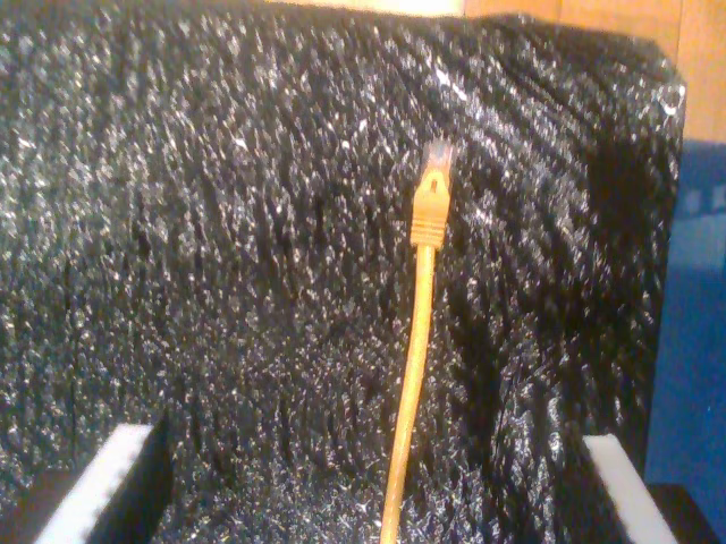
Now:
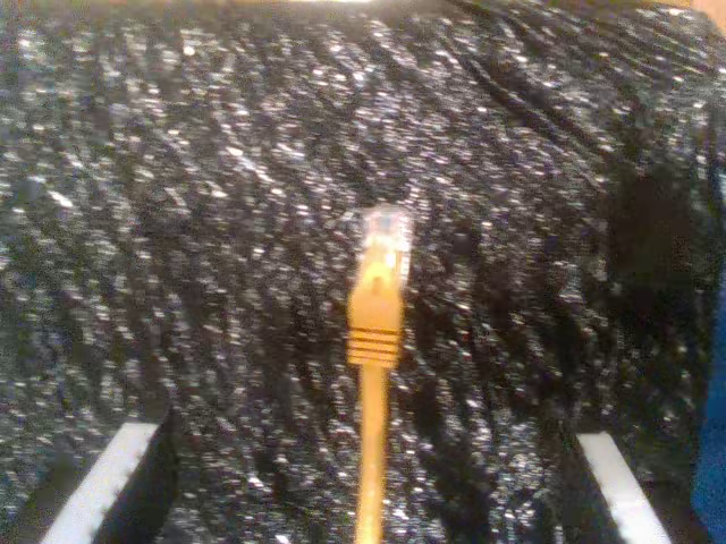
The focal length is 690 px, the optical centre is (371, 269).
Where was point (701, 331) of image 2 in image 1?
[654, 257]
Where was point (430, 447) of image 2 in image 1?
[458, 324]
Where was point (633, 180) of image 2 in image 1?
[606, 145]
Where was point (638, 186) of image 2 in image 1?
[609, 149]
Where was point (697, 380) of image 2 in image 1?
[651, 294]
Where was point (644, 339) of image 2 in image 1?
[614, 258]
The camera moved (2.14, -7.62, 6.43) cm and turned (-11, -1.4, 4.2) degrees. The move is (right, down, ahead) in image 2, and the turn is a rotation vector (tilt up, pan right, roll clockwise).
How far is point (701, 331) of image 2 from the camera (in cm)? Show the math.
In image 1: (654, 257)
Lens distortion: small
Corrected for the turn = (654, 257) rotated by (11, 1.4, -4.2) degrees = (675, 99)
Parallax in y = 99 - 331 = -232 px
Pixels from centre = 99 - 269 = -170 px
Depth = (focal length * move down - pixels from centre * move ahead) / parallax = (690 * (-7.62) - (-170) * 6.43) / (-232) = (-5257.8 - (-1093.1)) / (-232) = -4164.7 / (-232) = 18.0 cm
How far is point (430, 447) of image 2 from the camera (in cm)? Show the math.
In image 1: (458, 324)
Lens distortion: small
Corrected for the turn = (458, 324) rotated by (11, 1.4, -4.2) degrees = (475, 184)
Parallax in y = 184 - 447 = -263 px
Pixels from centre = 184 - 269 = -85 px
Depth = (focal length * move down - pixels from centre * move ahead) / parallax = (690 * (-7.62) - (-85) * 6.43) / (-263) = (-5257.8 - (-546.55)) / (-263) = -4711.25 / (-263) = 17.9 cm
